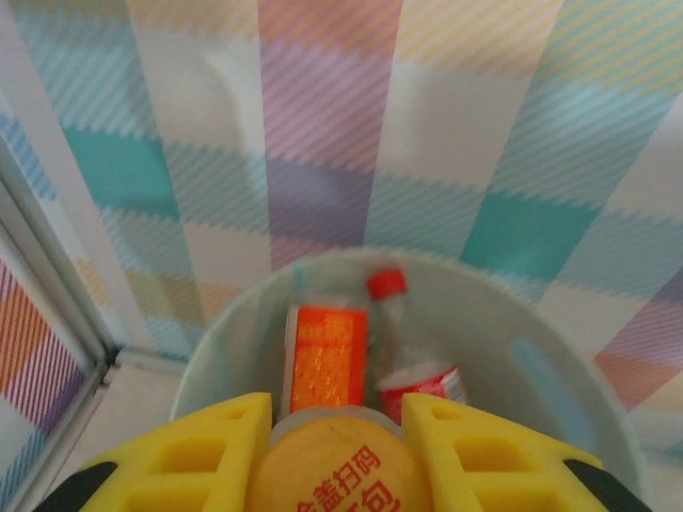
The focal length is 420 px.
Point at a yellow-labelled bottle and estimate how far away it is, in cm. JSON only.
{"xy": [339, 474], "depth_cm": 6.8}
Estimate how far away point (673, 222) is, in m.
0.31
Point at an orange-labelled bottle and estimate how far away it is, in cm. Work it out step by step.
Position in the image: (326, 357)
Endpoints: (285, 356), (366, 360)
Apparent span = sqrt((366 - 285)^2 + (360 - 356)^2) = 81 px
Real span ≈ 5.4 cm
Distance = focal length * real span / apparent span = 420 * 5.4 / 81 = 28.0 cm
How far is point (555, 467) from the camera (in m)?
0.06
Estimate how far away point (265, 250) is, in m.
0.41
